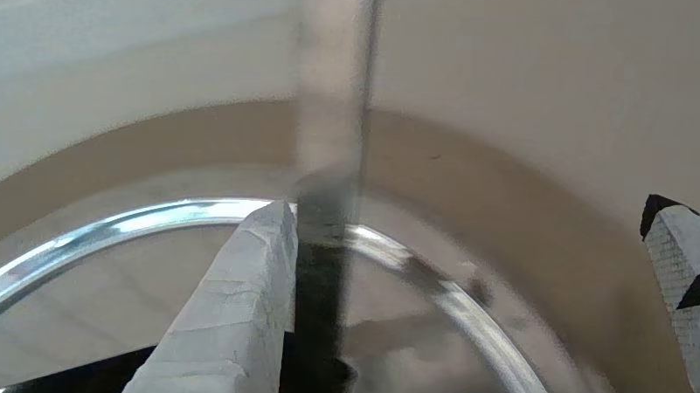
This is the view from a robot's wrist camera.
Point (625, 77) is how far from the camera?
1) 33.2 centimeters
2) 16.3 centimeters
2

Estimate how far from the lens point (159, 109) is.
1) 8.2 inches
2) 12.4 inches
1

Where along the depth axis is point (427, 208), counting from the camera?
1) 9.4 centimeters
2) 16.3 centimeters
2

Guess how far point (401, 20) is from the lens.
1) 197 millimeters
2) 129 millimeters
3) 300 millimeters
1

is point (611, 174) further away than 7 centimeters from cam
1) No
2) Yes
2

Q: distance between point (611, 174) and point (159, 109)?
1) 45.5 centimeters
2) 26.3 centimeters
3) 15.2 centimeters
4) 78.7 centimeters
3

